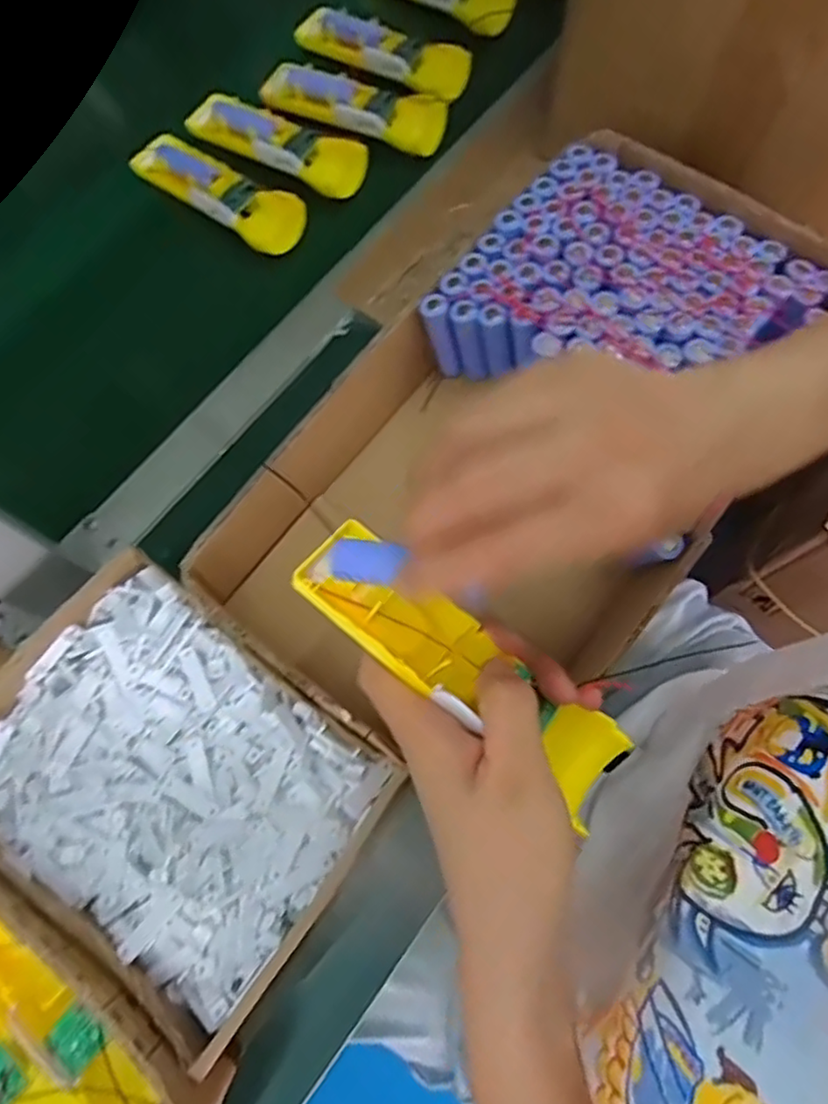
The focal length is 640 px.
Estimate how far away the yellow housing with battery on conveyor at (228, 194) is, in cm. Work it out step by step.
Edge pixels: (134, 155), (302, 237)
Actual span ≈ 15.2 cm
Span in pixels = sqrt((302 - 134)^2 + (237 - 155)^2) = 187 px
Distance from the camera = focal length * actual span / span in pixels = 640 * 15.2 / 187 = 52.0 cm
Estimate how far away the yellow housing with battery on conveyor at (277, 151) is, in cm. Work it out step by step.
Edge pixels: (189, 115), (365, 179)
Actual span ≈ 15.6 cm
Span in pixels = sqrt((365 - 189)^2 + (179 - 115)^2) = 187 px
Distance from the camera = focal length * actual span / span in pixels = 640 * 15.6 / 187 = 53.4 cm
